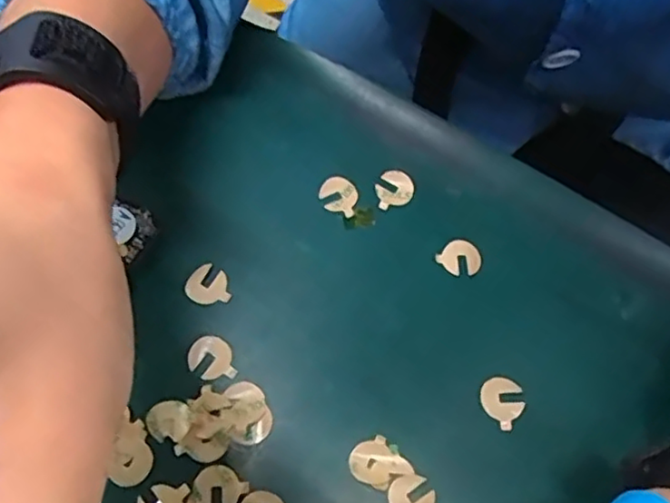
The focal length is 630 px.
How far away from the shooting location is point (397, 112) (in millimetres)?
318

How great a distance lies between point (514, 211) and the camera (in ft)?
0.977

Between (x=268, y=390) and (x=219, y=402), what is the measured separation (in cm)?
2.0

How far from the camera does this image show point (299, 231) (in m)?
0.286

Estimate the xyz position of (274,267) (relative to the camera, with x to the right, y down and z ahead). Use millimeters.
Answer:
(-27, 7, 278)

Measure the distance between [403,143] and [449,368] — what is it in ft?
0.369

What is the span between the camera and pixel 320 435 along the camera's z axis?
0.249m

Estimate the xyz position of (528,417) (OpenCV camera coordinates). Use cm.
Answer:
(7.9, 6.7, 25.6)

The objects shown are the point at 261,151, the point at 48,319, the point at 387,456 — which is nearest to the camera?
the point at 48,319

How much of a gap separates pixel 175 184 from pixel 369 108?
10.4cm

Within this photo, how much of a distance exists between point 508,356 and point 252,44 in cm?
19.6

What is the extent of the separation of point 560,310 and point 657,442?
0.210 feet

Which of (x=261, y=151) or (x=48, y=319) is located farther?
(x=261, y=151)

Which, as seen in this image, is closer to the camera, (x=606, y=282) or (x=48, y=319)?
(x=48, y=319)

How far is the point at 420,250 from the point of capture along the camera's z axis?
0.287m

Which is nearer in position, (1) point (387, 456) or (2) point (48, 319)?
(2) point (48, 319)

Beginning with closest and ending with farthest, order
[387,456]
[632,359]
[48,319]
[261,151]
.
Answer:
[48,319] < [387,456] < [632,359] < [261,151]

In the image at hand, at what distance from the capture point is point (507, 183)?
0.304 m

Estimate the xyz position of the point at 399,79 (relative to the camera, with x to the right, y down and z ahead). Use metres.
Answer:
(0.053, -0.140, 0.511)

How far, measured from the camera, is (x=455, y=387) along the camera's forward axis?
262 millimetres

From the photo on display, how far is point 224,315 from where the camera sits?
0.267 metres

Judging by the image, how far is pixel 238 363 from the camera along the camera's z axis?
0.259 m

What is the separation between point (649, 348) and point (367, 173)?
14.7 centimetres
